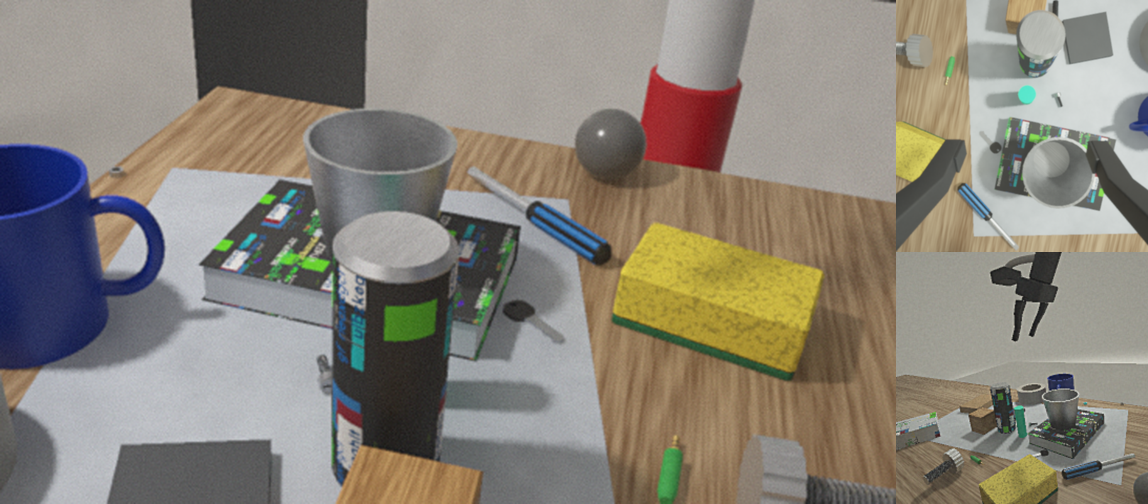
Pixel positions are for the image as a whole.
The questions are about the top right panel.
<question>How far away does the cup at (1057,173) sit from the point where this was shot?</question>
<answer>About 34.0 centimetres.</answer>
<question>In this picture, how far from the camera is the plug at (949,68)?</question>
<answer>About 35.3 centimetres.</answer>
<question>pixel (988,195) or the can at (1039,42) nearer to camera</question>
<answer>The can at (1039,42).</answer>
